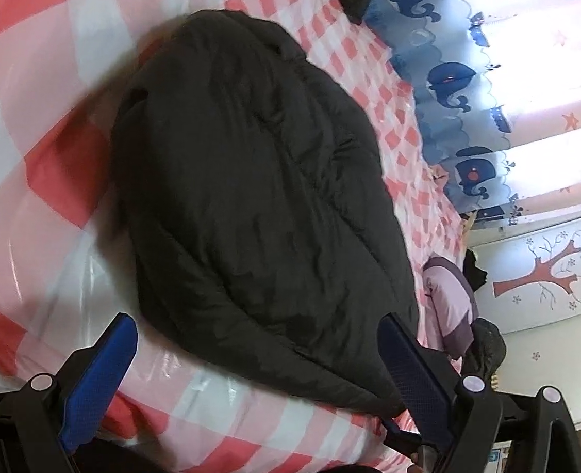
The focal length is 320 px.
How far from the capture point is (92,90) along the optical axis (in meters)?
0.138

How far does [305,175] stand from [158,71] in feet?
0.400

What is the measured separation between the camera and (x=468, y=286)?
3.257ft

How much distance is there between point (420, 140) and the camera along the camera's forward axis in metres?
1.082

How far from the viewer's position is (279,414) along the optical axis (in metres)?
0.247

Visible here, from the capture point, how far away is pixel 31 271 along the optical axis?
4.13 inches

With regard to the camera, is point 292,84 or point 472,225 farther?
point 472,225

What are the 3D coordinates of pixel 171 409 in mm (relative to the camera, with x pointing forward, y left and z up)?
(164, 69, -106)

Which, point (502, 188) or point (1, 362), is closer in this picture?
point (1, 362)

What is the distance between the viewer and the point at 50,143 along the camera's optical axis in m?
0.113

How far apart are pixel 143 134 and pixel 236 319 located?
0.107m

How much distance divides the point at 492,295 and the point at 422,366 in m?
2.044

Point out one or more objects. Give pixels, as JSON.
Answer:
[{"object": "black puffy jacket", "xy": [258, 203]}]

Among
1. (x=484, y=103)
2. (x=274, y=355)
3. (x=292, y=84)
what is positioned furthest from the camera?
(x=484, y=103)

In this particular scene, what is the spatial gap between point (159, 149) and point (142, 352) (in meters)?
0.108

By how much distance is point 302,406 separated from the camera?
0.909ft

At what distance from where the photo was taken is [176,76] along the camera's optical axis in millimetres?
148

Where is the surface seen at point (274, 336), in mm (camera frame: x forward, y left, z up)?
(188, 9, -61)
